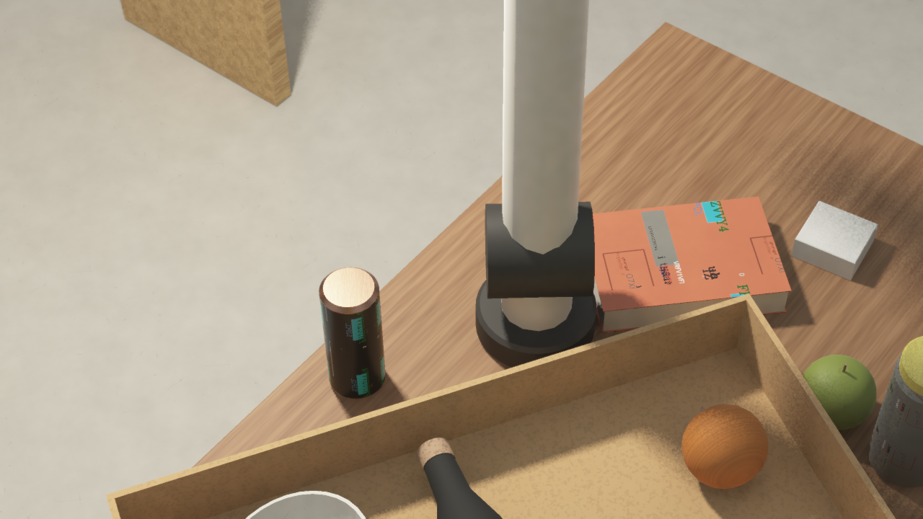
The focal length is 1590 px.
Q1. The book at (x=683, y=262) is how far from the camera in feet? No need to be exact.
A1. Approximately 5 feet.

Q2. In this picture, how far from the camera is the box at (x=834, y=240) in feet? No need to be exact.
A2. Approximately 5 feet.

Q3. Find the distance between the can at (x=352, y=331) and the camera. In feet, please. No need to be exact.
A3. Approximately 5 feet.

Q4. Camera-wise, the spot at (x=396, y=431) or the spot at (x=413, y=230), which is closer?
A4. The spot at (x=396, y=431).

Q5. How far back from the lens is the spot at (x=812, y=420) in feet? No need to be exact.
A5. Approximately 5 feet.

Q6. So which is further, the spot at (x=705, y=197) or the spot at (x=877, y=88)?
A6. The spot at (x=877, y=88).

